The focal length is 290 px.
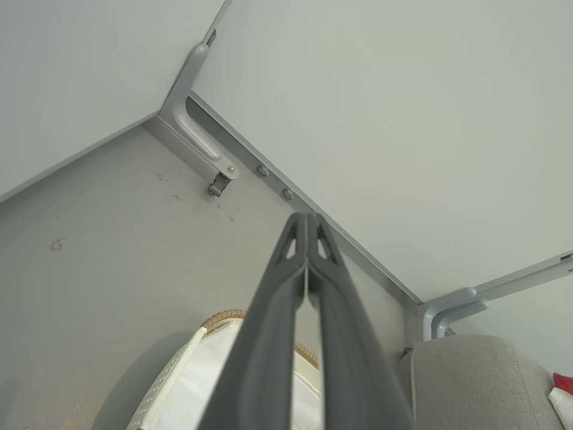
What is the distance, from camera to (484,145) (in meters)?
0.579

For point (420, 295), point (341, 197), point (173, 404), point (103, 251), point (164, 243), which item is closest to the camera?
point (173, 404)

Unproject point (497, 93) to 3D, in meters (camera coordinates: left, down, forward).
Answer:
(-0.395, -0.227, 0.513)

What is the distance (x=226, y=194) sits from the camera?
2.354 ft

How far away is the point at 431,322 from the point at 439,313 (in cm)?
4.0

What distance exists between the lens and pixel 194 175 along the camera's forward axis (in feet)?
2.240

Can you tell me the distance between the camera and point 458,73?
20.18 inches

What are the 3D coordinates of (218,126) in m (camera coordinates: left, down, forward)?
(0.178, -0.235, 0.773)

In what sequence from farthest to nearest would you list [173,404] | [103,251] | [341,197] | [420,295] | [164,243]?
1. [420,295]
2. [341,197]
3. [164,243]
4. [103,251]
5. [173,404]

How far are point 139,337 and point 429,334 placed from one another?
79.4 centimetres

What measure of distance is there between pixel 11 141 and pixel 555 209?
0.957 metres

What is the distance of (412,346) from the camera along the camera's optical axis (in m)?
0.899

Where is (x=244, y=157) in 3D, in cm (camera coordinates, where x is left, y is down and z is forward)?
(11.7, -16.5, 82.5)

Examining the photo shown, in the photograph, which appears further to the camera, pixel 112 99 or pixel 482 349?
pixel 482 349

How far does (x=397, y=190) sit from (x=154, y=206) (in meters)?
0.547

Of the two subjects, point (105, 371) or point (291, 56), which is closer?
point (105, 371)

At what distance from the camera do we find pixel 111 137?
51.2 cm

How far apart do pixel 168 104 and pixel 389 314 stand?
84.0 cm

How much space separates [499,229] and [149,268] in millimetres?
785

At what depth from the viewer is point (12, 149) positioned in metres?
0.316

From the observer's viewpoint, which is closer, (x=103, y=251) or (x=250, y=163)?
(x=103, y=251)

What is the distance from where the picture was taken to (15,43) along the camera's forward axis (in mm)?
220

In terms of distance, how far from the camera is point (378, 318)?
2.837 feet
